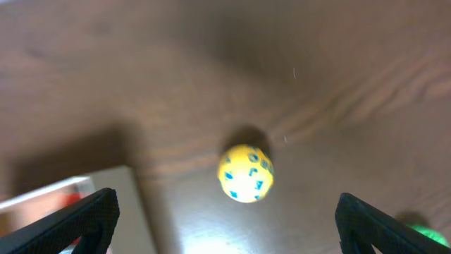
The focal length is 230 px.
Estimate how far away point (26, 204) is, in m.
0.318
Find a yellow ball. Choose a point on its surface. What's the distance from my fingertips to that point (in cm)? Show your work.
Where the fingertips would meet: pixel (222, 210), depth ≈ 9.5 cm
Yellow ball: pixel (244, 170), depth ≈ 24.8 cm
Forward = object depth - fingertip depth = 24.8 - 9.5 = 15.3 cm
Right of the fingertips ≈ 2.3 cm
Down from the fingertips ≈ 1.3 cm
Straight-line distance = sqrt(forward^2 + right^2 + down^2) = sqrt(15.3^2 + 2.3^2 + 1.3^2) = 15.5 cm
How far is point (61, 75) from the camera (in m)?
0.330
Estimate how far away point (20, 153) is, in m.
0.325
